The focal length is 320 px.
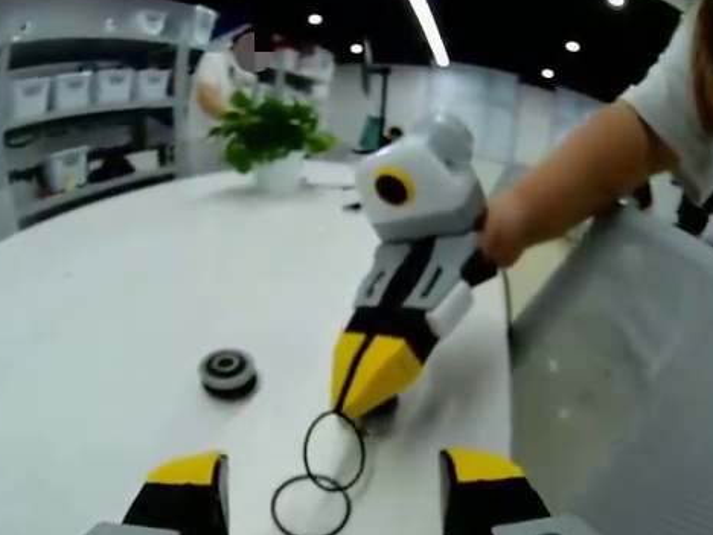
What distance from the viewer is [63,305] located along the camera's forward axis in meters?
0.277

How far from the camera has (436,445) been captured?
7.44 inches

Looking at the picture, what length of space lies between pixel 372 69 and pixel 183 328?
2307mm

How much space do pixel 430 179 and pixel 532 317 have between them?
233mm

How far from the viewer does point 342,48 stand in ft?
15.725

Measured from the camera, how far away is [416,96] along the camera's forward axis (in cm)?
490.4

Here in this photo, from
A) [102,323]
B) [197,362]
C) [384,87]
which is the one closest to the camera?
[197,362]

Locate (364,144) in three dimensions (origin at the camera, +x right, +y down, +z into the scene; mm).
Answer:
(68, -851, 2121)

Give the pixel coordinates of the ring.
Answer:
[306, 451]

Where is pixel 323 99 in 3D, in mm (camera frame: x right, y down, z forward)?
(-451, -2615, 4542)

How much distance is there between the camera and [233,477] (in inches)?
5.85

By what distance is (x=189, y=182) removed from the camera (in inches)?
44.97

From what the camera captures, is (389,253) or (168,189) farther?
(168,189)

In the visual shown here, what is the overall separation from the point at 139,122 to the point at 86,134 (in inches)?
21.24

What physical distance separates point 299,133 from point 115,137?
2351mm

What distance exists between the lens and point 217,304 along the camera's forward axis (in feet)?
1.066

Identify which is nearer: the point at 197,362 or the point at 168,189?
the point at 197,362

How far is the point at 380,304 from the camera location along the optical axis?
203 millimetres
